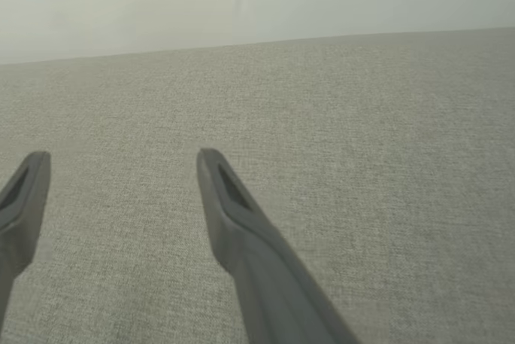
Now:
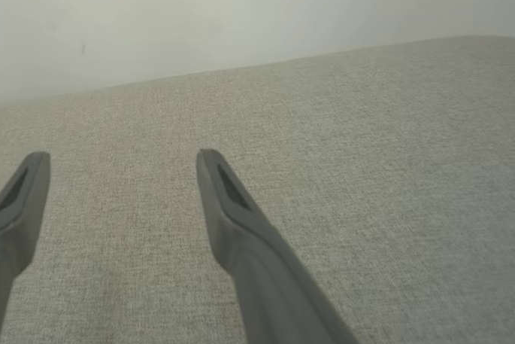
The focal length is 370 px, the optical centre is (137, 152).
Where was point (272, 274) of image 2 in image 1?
on the gripper
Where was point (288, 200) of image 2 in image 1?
[512, 149]
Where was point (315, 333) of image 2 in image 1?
on the gripper
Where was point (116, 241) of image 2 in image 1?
[335, 165]
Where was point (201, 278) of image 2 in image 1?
[429, 202]
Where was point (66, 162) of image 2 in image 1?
[263, 99]
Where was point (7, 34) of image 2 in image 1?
out of view
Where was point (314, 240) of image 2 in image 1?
out of view
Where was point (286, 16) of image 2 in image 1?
out of view
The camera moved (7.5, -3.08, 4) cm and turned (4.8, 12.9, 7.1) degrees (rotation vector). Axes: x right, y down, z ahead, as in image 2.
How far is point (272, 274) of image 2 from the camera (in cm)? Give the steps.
Match in image 1: it moves with the camera, so can't triangulate
Estimated depth ≈ 7.2 cm
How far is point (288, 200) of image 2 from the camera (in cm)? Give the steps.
Match in image 1: (512, 149)
Lens distortion: too large to triangulate
Estimated depth ≈ 19.3 cm
